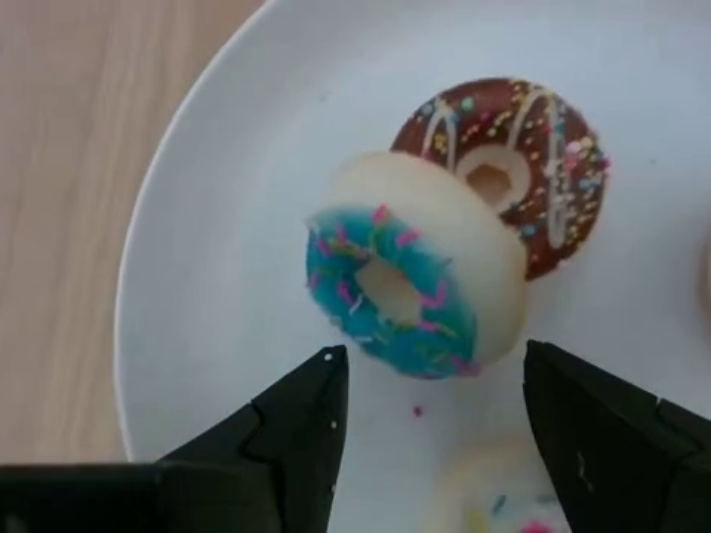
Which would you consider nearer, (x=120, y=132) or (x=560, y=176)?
(x=560, y=176)

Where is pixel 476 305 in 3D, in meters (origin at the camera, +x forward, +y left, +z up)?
(0.083, -0.021, -0.007)

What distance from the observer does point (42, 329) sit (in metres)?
0.147

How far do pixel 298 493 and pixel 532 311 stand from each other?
0.068 meters

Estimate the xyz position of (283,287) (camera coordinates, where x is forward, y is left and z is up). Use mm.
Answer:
(119, 17, -5)

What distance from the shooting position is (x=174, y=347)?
11.7 centimetres

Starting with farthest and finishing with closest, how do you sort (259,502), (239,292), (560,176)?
(239,292) > (560,176) > (259,502)

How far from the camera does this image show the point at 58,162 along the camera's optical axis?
0.146 meters

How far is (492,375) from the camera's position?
0.113m

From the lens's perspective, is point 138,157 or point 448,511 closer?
point 448,511

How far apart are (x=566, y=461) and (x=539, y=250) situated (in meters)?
0.040

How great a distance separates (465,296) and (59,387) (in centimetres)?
12.6

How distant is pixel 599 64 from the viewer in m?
0.107

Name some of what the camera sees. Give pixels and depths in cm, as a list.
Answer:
- mini blue donut (391, 289): 9.1 cm
- mini brown sprinkled donut (525, 163): 9.6 cm
- white plate (251, 222): 12.0 cm

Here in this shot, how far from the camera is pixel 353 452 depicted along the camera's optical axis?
4.47 inches

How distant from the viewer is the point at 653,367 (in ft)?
0.334

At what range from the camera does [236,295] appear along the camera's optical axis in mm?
119
